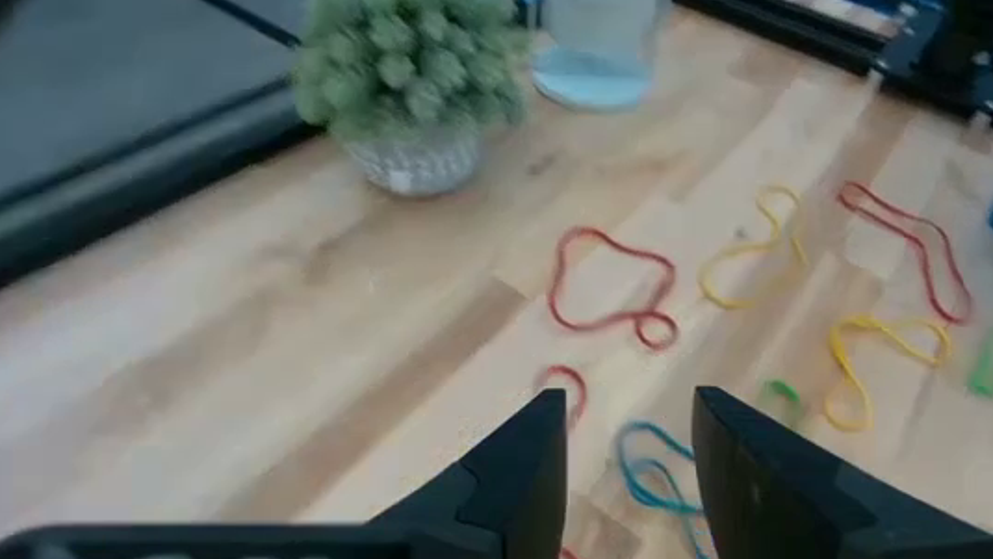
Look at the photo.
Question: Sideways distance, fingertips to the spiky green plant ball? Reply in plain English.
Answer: With respect to the gripper tips, the lateral displacement of the spiky green plant ball is 105 mm to the left.

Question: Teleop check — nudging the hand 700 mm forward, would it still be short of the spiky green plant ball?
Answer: No.

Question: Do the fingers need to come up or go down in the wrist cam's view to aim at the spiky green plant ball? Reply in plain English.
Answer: Pointing the TCP at the spiky green plant ball means moving it in the image up.

